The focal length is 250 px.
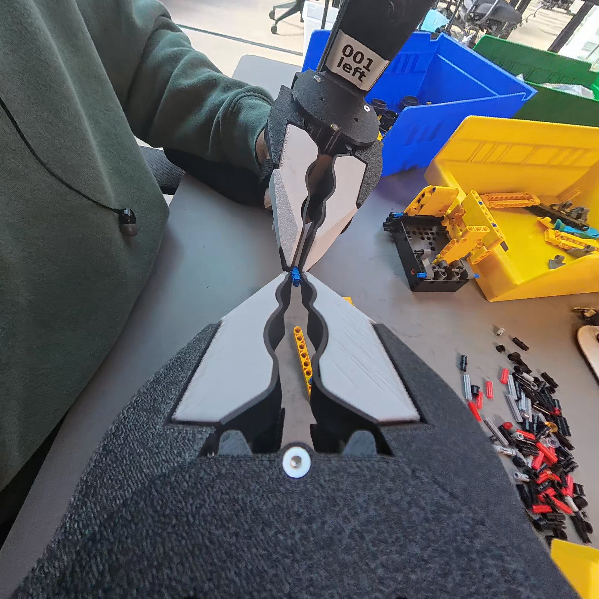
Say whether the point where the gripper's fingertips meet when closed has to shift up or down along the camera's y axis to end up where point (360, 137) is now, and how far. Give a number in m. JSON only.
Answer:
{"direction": "up", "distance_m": 0.106}

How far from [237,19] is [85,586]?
12.305 ft

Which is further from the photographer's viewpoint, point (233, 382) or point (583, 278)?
point (583, 278)

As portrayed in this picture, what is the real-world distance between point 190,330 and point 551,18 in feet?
18.95

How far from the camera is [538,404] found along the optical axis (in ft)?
0.79

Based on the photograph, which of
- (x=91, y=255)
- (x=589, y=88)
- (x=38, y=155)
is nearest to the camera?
(x=38, y=155)

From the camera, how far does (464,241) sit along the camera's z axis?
24.2cm

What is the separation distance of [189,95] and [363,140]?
217mm

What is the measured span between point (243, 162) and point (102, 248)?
18.3cm

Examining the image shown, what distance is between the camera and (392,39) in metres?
0.16

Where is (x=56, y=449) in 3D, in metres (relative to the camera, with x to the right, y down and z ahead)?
(-0.166, 0.103, 0.172)

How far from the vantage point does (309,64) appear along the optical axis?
387 mm

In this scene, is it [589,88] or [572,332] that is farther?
[589,88]

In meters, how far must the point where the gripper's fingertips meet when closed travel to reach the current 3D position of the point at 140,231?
0.16

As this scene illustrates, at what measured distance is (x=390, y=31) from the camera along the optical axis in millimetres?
153

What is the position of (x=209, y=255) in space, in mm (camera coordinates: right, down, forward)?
(-96, -48, 269)

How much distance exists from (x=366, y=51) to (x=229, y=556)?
0.819ft

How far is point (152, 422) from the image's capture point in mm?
63

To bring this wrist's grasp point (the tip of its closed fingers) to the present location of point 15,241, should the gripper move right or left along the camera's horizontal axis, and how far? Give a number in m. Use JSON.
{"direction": "left", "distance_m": 0.154}

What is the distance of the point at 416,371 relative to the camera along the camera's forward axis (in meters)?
0.08

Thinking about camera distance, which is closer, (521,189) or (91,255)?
(91,255)

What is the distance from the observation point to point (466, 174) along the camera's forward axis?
0.36 meters

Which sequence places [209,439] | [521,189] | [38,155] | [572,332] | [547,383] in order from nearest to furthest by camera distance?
[209,439], [38,155], [547,383], [572,332], [521,189]

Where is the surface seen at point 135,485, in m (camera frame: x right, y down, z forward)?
(-0.034, 0.038, 0.051)

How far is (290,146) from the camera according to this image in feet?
0.55

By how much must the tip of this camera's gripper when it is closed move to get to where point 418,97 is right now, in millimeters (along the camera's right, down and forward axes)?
(248, -408, 371)

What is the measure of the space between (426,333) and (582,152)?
0.39 m
